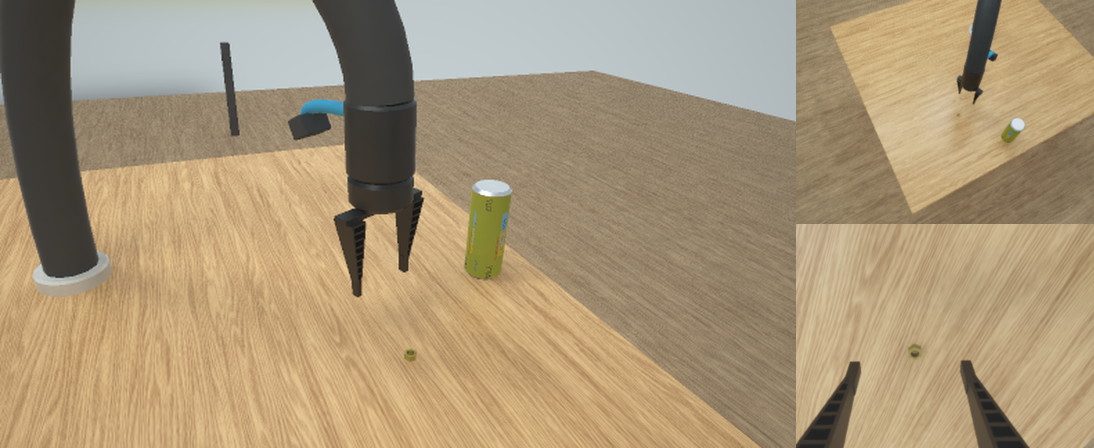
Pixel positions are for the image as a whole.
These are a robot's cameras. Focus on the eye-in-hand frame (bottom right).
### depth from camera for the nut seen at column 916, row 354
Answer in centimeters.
~26.6 centimeters.

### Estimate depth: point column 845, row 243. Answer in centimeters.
~20.5 centimeters.

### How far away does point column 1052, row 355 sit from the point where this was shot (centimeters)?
~29.1 centimeters.

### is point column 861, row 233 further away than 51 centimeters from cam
No.

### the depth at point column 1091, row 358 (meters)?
~0.299 meters.

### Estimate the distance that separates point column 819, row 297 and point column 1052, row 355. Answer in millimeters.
~234 millimeters.

